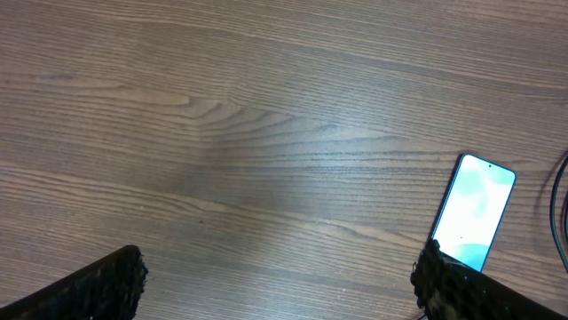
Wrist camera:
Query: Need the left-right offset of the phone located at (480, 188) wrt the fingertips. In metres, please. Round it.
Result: 0.25 m to the right
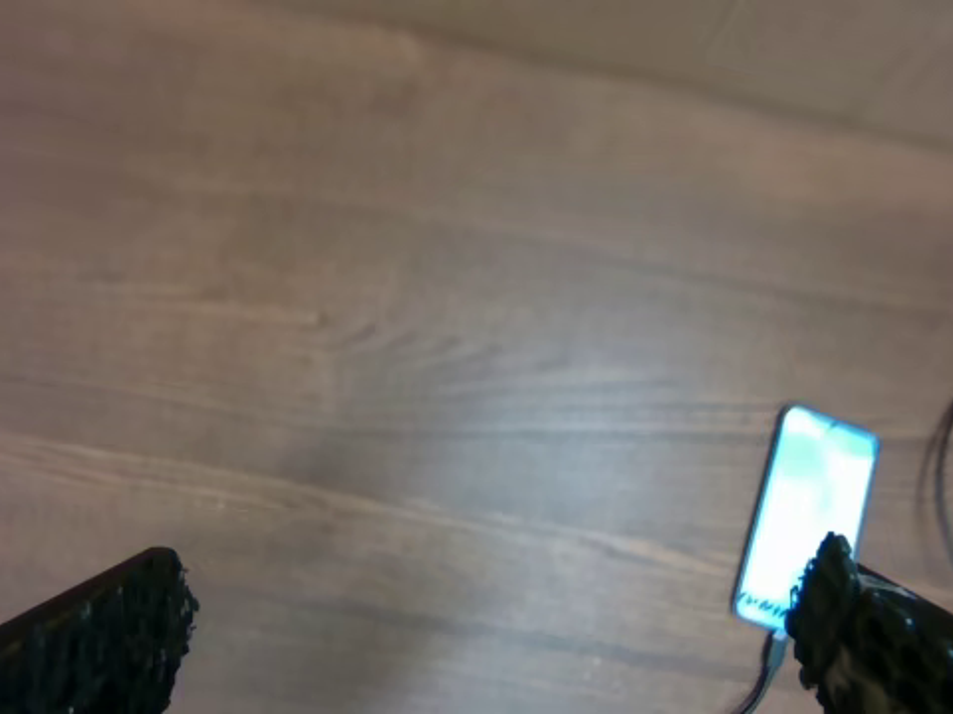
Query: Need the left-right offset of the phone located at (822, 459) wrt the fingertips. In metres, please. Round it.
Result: 0.24 m to the right
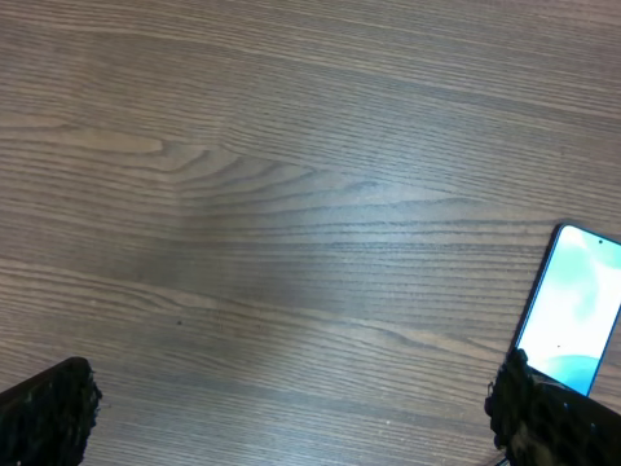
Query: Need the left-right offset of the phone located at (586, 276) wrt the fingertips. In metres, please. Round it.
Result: 0.25 m to the right
